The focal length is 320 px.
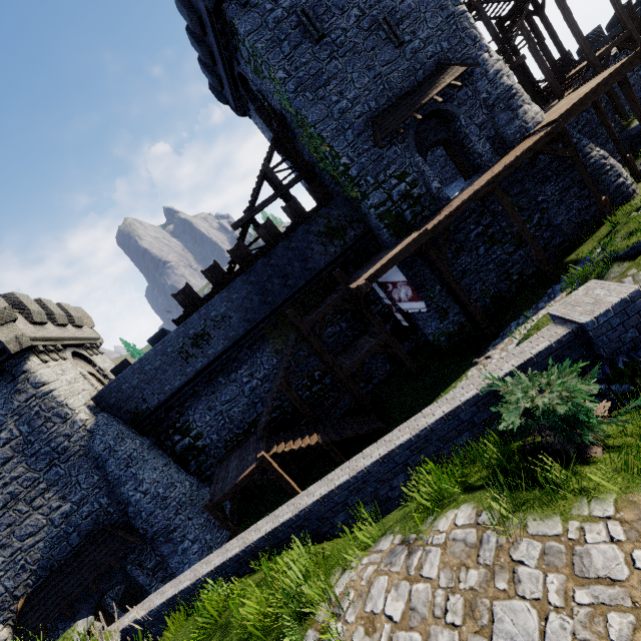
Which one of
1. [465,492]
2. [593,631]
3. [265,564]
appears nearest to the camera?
[593,631]

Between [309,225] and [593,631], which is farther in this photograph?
[309,225]

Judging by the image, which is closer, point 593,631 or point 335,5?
point 593,631

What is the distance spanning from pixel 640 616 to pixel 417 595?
2.03 m

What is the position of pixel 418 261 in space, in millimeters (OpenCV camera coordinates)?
(5008, -3005, 16438)

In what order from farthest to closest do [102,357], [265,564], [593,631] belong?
[102,357] > [265,564] > [593,631]

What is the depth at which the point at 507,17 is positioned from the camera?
21.6 meters

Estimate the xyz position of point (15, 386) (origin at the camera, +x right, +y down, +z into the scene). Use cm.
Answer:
(-1400, 301, 1471)

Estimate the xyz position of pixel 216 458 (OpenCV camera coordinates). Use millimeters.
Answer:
(-6049, 8036, 18703)

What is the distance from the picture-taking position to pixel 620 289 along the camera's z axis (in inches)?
212

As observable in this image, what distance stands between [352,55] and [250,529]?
19.9m

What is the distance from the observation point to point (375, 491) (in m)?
6.43

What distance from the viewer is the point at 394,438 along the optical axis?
6434 millimetres

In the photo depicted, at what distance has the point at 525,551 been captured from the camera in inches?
131

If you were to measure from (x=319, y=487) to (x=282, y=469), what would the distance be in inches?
511

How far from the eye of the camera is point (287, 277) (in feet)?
59.9

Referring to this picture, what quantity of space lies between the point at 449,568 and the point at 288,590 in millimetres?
2348

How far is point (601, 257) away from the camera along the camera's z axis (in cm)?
1041

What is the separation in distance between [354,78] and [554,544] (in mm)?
19008

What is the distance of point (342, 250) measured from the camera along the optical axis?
61.2 feet

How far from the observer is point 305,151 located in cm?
1911

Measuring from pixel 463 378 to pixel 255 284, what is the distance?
11.5 m
